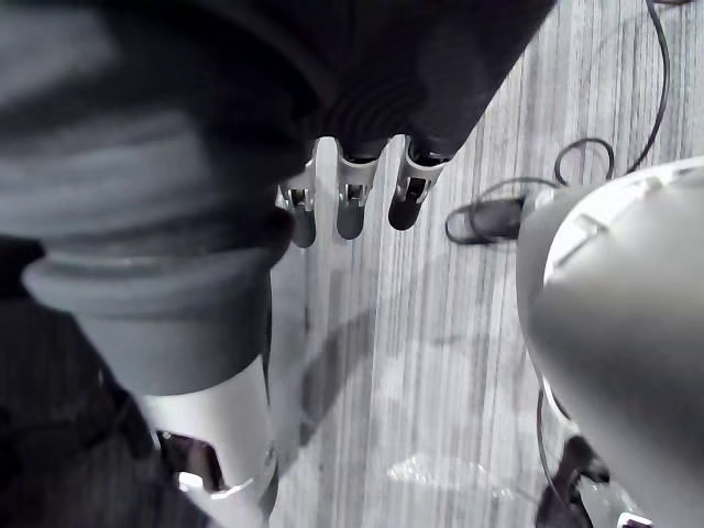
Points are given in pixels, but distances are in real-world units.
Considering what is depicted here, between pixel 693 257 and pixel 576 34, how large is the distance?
0.568m

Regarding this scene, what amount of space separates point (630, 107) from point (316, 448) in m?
0.759

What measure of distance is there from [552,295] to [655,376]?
0.282 feet

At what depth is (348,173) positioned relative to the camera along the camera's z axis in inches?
5.47

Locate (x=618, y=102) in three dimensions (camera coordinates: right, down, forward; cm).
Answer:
(40.8, -25.7, 48.4)

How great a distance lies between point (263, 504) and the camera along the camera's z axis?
7.8cm

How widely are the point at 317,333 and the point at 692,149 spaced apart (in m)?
0.646

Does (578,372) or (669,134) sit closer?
(578,372)

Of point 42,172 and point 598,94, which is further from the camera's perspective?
point 598,94

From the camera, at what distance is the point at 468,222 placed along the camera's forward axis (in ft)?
1.798

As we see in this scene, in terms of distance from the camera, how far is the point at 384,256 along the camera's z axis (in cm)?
58.9

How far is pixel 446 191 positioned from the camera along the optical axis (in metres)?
0.556

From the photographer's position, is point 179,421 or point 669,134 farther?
point 669,134

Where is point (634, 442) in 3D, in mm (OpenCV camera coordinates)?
(66, 37, 74)

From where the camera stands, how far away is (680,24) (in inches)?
17.95

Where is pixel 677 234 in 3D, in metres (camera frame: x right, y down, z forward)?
(0.132, -0.017, 0.129)

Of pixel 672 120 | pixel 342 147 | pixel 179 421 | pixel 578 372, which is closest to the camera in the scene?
pixel 179 421

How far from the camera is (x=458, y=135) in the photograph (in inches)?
3.80

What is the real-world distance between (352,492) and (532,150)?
66.5cm

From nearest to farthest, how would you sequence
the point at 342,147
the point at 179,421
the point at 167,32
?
1. the point at 167,32
2. the point at 179,421
3. the point at 342,147

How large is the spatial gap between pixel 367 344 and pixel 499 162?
37.6 centimetres

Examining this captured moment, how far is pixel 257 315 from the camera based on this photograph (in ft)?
0.206

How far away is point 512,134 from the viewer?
525 mm
